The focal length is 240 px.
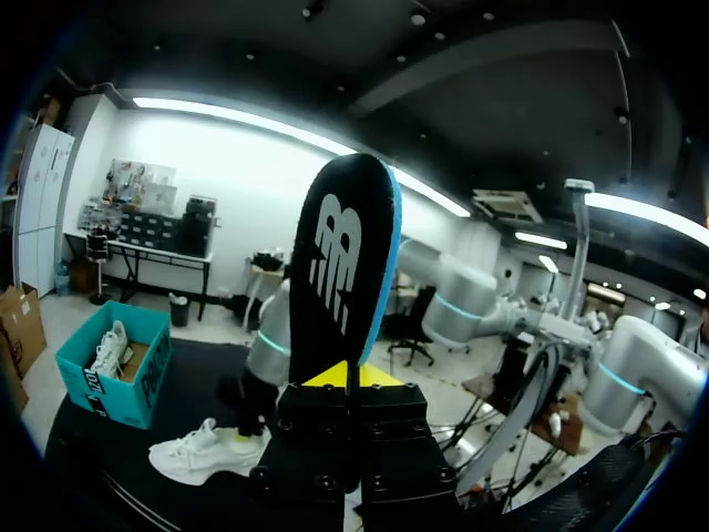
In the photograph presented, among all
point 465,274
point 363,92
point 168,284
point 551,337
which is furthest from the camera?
point 168,284

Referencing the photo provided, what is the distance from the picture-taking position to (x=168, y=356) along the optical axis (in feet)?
1.93

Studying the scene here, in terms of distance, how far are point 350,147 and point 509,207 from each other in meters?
2.70

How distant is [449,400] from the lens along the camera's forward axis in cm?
208.2

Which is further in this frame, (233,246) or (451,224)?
(451,224)

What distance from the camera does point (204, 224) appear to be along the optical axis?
7.072 ft

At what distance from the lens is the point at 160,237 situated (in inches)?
76.12

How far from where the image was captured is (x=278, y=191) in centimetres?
289.7

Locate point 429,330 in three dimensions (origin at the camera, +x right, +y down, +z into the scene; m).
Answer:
(0.159, 0.126, 0.476)

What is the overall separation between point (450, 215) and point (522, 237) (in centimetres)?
168.5

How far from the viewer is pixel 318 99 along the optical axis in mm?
2511

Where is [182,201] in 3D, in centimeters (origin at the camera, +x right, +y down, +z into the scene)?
(-220.0, -90.2, 227.7)

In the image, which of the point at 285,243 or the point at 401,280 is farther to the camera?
the point at 401,280

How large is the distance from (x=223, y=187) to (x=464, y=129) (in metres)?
3.33

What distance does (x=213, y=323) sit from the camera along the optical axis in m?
2.36

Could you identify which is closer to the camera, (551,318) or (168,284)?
(551,318)

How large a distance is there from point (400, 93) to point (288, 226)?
7.172 feet

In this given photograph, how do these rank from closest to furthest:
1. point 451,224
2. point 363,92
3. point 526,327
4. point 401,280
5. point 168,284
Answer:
point 526,327
point 363,92
point 168,284
point 401,280
point 451,224

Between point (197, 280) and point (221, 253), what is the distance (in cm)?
51.4

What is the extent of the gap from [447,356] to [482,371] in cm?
63.5

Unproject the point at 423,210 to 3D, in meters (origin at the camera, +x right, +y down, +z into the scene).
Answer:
(1.296, -1.178, 4.206)

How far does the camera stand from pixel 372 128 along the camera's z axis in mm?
2983

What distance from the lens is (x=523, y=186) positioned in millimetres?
2702
